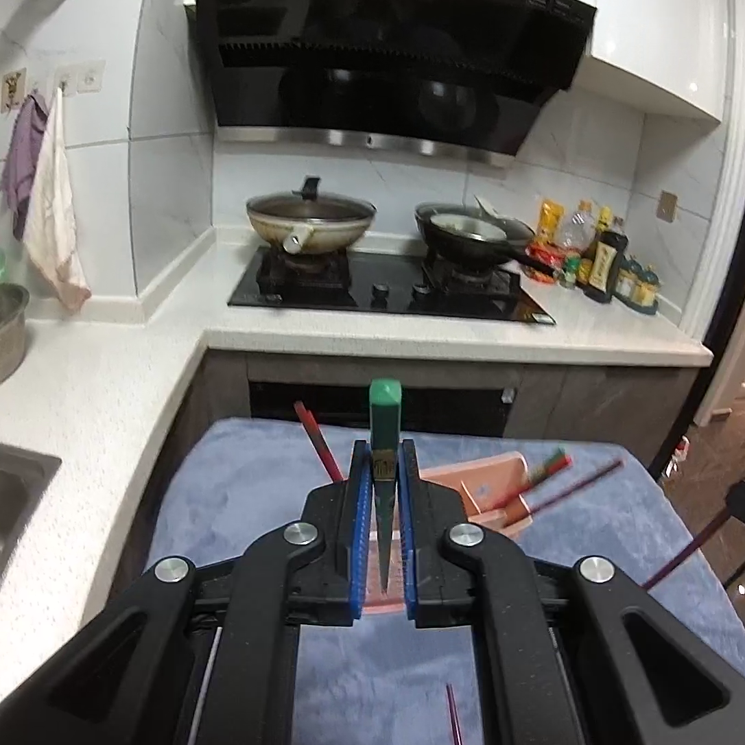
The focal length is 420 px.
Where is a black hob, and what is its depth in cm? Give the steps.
Position in the image: (342, 281)
Edge pixels: (244, 274), (523, 291)
Span in the image = √((523 − 244)² + (291 − 274)²) = 280 px
Real span ≈ 72.0 cm
Depth = focal length × real span ÷ span in the image = 420 × 72.0 ÷ 280 = 108.0 cm
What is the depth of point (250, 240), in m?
1.266
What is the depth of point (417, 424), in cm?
95.3
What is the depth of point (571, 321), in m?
1.012
